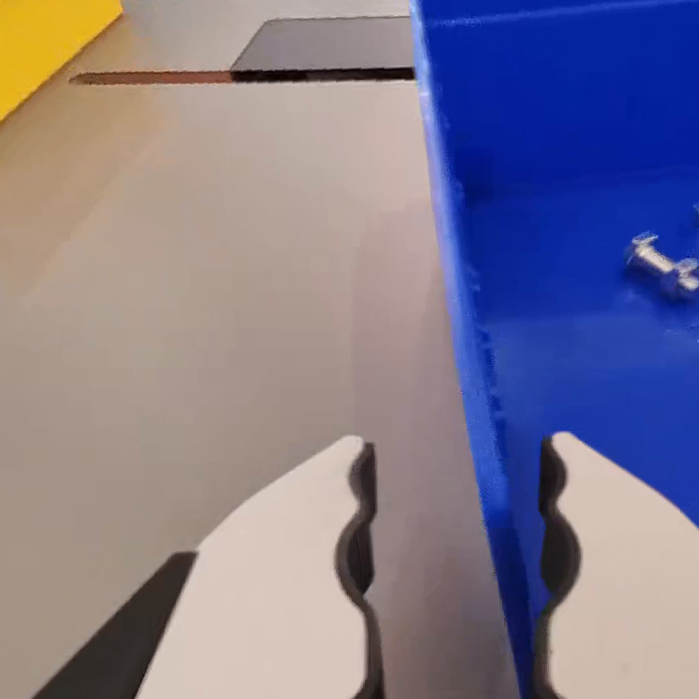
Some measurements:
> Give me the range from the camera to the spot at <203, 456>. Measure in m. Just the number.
0.248
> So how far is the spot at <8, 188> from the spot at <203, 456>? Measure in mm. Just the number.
266
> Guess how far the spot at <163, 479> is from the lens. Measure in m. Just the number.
0.244
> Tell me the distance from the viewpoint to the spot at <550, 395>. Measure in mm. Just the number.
236
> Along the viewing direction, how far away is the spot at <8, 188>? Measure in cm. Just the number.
43.8
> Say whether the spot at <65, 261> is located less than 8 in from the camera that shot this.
no
